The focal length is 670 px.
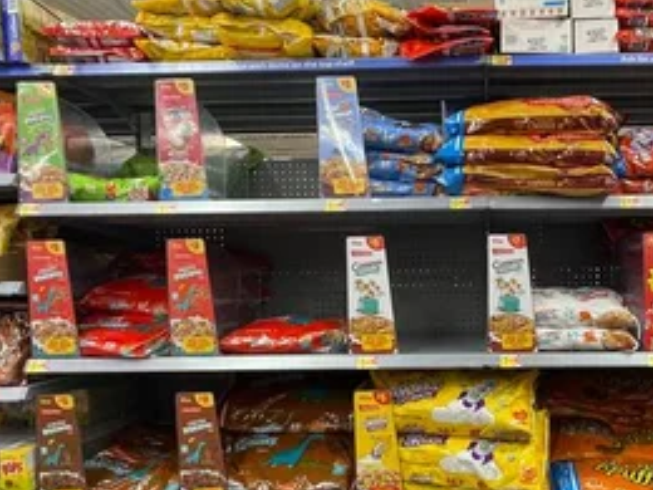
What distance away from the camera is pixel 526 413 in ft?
6.25

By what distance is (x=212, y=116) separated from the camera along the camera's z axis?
2623 millimetres

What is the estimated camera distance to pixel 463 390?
1997mm

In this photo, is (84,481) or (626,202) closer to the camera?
(626,202)

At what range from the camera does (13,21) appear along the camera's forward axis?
240 cm

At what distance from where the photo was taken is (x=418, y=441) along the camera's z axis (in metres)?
2.01

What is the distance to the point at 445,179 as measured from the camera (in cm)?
204

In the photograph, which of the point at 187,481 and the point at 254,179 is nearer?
the point at 187,481

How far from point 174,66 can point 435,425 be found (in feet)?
4.43

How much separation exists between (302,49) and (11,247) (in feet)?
3.70

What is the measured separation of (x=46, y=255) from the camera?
7.42ft

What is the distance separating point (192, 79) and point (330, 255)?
843 mm

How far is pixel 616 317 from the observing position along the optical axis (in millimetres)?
1839

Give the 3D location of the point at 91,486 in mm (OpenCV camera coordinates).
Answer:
(-715, 777, 2298)

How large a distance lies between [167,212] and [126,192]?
5.8 inches

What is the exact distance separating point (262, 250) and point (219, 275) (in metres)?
0.49

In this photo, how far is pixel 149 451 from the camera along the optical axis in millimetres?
2483

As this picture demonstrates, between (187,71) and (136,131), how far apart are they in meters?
0.76

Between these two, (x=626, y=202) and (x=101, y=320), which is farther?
(x=101, y=320)

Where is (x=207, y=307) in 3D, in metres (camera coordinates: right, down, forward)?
(-0.33, 0.20, 2.14)

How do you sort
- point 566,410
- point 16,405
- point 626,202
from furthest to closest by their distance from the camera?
point 16,405
point 566,410
point 626,202

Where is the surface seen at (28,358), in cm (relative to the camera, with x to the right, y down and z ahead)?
(-91, 37, 238)

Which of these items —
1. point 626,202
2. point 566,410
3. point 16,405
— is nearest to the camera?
point 626,202
